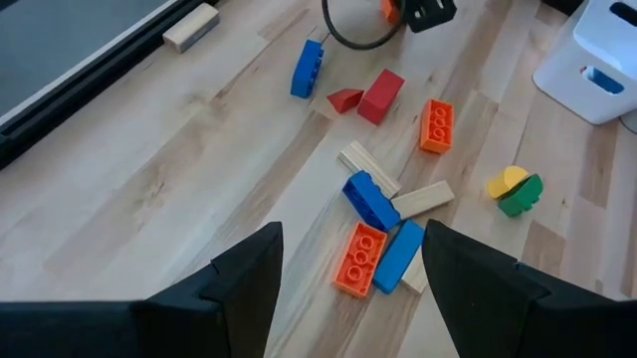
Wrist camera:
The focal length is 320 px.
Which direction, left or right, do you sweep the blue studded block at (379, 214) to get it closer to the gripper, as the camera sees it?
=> Left
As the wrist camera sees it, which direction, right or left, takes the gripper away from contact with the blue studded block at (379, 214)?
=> Left
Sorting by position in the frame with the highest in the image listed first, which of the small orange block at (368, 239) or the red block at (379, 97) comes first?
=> The red block
